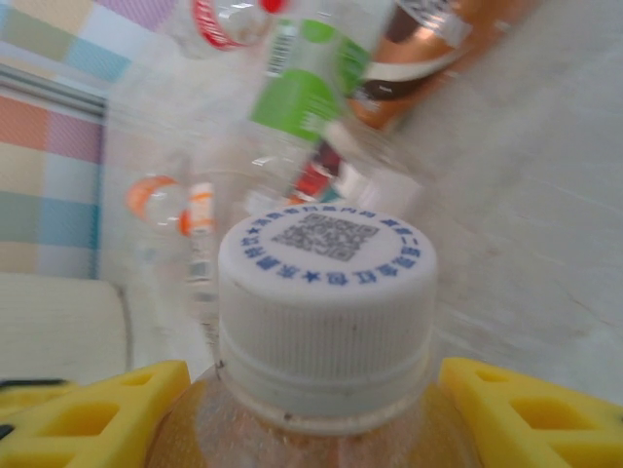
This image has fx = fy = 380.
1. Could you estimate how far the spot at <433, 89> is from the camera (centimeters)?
21.4 cm
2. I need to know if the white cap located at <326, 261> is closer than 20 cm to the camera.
Yep
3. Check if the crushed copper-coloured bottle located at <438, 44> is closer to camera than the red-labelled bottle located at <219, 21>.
Yep
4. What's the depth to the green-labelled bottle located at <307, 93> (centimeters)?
25.0 cm
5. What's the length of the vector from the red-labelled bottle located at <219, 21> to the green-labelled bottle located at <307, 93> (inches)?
6.1 in
